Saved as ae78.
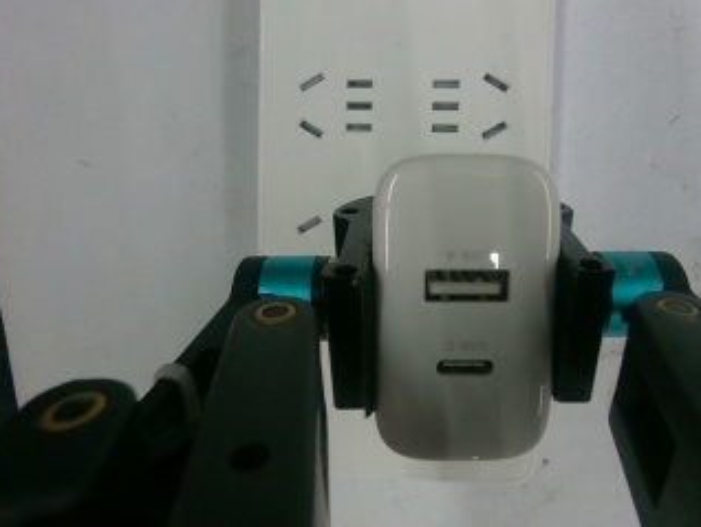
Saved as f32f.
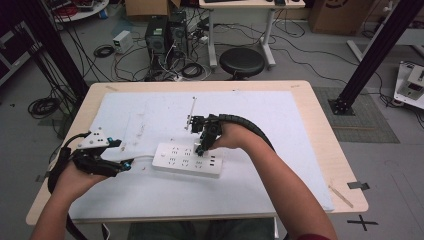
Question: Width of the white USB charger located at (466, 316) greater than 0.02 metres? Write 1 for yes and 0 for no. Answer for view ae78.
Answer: 1

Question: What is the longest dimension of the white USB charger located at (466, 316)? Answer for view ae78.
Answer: about 0.061 metres

